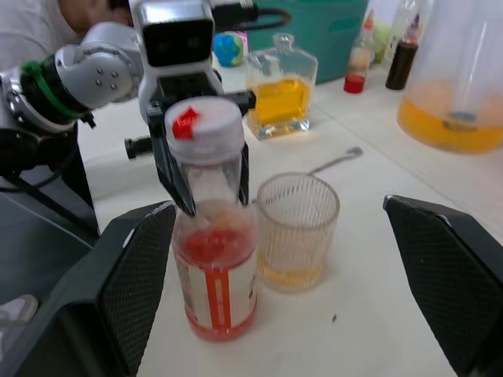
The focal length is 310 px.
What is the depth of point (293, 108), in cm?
46.7
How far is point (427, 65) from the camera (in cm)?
45.5
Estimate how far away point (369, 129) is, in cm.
51.5
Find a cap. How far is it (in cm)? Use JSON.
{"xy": [207, 137], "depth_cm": 13.9}
